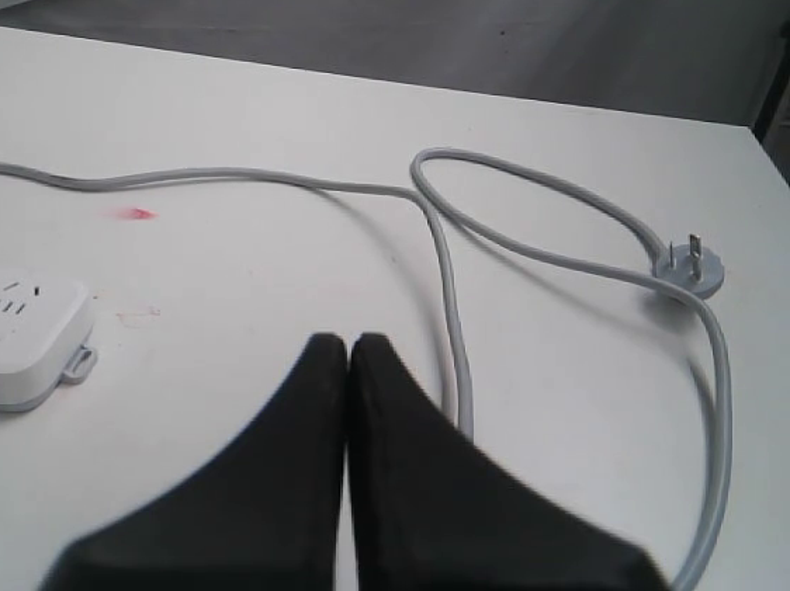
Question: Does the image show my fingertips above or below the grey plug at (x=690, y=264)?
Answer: below

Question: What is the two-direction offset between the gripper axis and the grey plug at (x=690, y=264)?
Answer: right: 21.7 cm and down: 9.8 cm

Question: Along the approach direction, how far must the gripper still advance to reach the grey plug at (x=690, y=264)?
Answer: 28.7 cm

